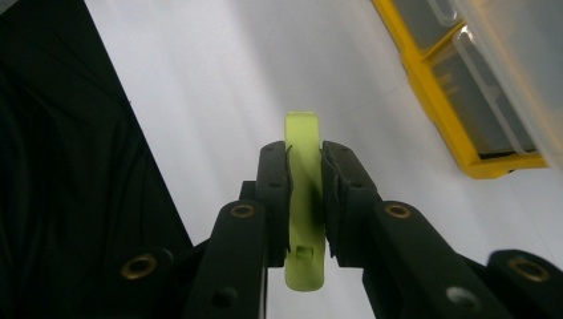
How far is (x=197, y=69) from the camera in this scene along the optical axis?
13.25 inches

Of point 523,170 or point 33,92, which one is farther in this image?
point 33,92

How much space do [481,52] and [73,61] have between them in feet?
1.551

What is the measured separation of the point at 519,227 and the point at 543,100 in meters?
0.183

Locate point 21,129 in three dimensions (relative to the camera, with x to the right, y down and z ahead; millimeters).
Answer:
(-312, -36, 345)

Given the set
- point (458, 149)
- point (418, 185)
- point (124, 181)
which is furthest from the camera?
point (124, 181)

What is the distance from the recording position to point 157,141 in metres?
0.329

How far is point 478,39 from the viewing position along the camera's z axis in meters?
0.208

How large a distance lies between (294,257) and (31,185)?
0.380 meters

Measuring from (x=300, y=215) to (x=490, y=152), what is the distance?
26.9 centimetres

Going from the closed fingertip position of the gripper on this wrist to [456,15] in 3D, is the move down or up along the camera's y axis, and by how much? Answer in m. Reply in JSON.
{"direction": "up", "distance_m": 0.122}

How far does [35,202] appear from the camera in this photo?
0.335 metres

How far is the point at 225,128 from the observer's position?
330mm

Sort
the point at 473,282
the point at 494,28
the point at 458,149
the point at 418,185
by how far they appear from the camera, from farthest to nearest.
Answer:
the point at 418,185 → the point at 458,149 → the point at 494,28 → the point at 473,282

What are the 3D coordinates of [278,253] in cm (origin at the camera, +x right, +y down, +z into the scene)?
(-0.1, 2.6, 7.9)

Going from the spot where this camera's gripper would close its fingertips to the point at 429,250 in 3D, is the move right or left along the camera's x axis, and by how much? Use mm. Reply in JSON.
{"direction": "right", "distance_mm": 21}

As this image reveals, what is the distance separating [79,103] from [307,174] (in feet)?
1.361

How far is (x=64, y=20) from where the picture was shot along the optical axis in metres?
0.396

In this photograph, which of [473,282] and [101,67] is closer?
[473,282]

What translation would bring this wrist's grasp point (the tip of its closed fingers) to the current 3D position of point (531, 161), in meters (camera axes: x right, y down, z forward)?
(0.189, -0.005, 0.114)

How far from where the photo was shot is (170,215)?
0.370 meters

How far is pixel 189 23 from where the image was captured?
34.2cm

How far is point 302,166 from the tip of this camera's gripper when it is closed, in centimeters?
1.6

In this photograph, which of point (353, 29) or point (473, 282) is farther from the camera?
point (353, 29)

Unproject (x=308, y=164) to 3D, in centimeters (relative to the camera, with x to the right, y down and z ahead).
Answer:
(0.9, 0.2, 9.7)

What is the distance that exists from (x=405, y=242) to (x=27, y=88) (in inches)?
19.84

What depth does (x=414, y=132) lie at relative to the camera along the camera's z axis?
0.327m
